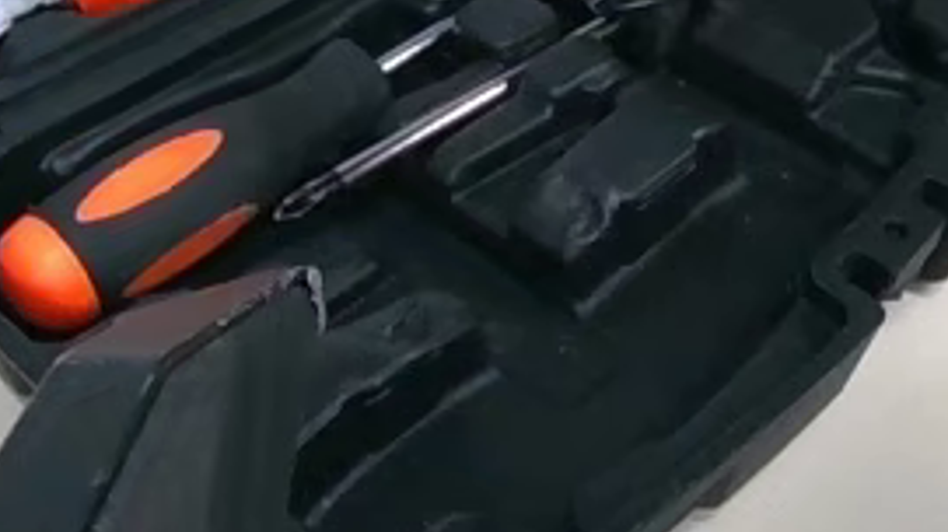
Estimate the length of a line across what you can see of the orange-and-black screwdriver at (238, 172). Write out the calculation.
Real size ≈ 2.2 cm
Opposite edges: (205, 113), (261, 214)
Apparent size = √((261 − 205)² + (214 − 113)²) = 115 px
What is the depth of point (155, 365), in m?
0.077
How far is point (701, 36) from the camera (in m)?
0.296
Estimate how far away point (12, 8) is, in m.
0.271
